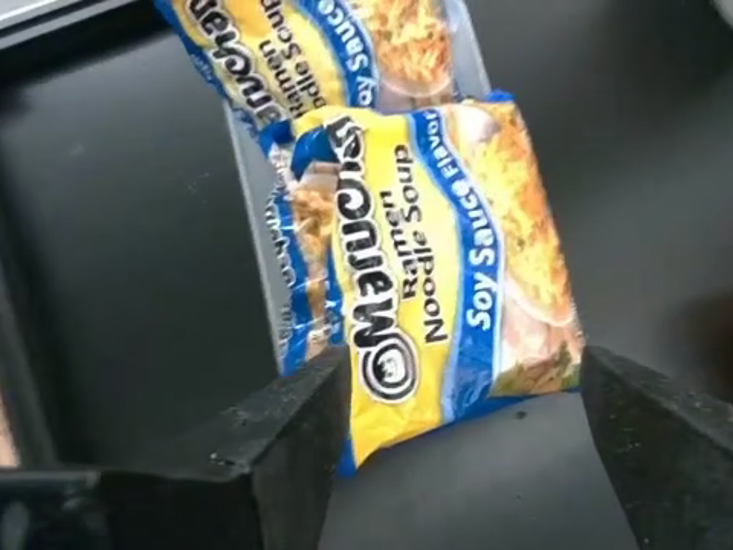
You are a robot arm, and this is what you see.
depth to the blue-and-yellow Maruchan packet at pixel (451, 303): 168 millimeters
